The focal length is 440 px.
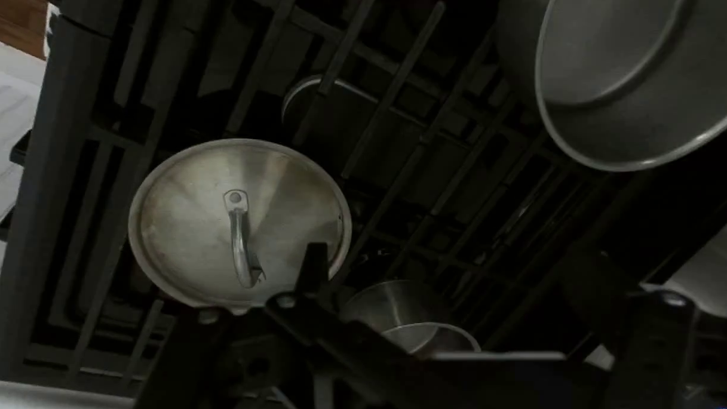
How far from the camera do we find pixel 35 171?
33.8cm

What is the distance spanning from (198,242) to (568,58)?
1.192 ft

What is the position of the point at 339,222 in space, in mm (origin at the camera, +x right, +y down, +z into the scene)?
(-23, 17, 414)

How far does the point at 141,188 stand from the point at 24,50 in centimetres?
95.9

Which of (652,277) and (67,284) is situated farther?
(652,277)

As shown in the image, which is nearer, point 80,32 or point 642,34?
point 80,32

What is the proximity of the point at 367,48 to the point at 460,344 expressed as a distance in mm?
339

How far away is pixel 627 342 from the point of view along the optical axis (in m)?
0.092

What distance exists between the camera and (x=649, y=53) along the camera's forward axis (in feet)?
1.275

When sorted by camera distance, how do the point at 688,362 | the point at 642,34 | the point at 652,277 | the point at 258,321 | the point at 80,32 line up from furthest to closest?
the point at 652,277
the point at 642,34
the point at 80,32
the point at 258,321
the point at 688,362

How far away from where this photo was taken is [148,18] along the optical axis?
0.301 metres

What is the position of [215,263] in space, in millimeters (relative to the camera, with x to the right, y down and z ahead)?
(-135, 54, 401)

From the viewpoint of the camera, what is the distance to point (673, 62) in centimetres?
38.0

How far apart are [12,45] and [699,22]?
127.1 cm

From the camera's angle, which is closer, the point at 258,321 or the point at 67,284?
the point at 258,321

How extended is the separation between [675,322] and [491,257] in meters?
0.396

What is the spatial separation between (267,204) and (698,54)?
38.5 centimetres

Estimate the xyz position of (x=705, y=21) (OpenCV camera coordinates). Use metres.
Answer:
(0.283, -0.152, 0.364)

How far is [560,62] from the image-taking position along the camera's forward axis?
38.4 cm

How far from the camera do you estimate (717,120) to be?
1.090 ft

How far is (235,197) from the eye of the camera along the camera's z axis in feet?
1.211

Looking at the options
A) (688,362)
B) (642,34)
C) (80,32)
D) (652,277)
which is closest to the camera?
(688,362)

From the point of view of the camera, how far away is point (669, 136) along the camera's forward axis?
1.132ft
